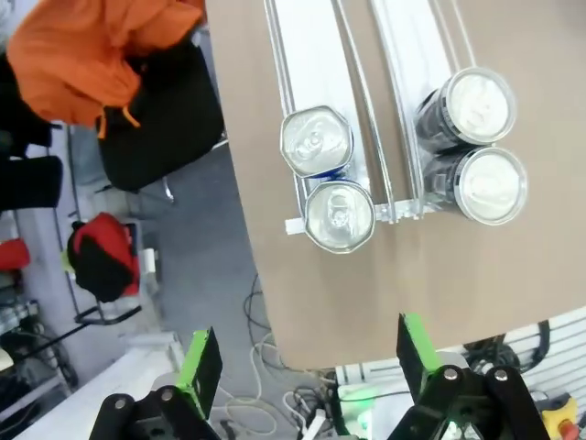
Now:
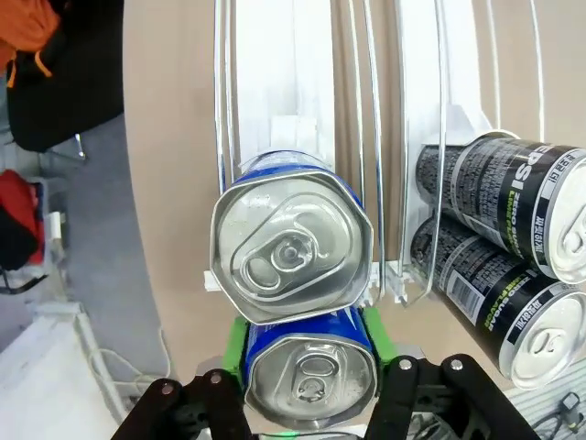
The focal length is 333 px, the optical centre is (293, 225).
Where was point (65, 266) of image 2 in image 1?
[159, 298]
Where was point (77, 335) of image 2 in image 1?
[170, 362]
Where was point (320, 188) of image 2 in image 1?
[327, 114]
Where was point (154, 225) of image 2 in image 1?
[249, 193]
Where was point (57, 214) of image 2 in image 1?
[151, 250]
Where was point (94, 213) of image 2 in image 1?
[185, 248]
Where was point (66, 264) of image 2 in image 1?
[160, 297]
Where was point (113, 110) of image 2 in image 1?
[198, 150]
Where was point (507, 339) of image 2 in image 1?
[456, 186]
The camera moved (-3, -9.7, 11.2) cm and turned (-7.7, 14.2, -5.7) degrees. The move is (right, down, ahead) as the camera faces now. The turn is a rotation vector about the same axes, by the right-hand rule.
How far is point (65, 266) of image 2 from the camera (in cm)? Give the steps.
Match in image 1: (159, 298)
Lens distortion: too large to triangulate
Estimated depth: about 121.2 cm
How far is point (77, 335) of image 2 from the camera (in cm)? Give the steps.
Match in image 1: (170, 362)
Lens distortion: too large to triangulate
Estimated depth: about 124.4 cm
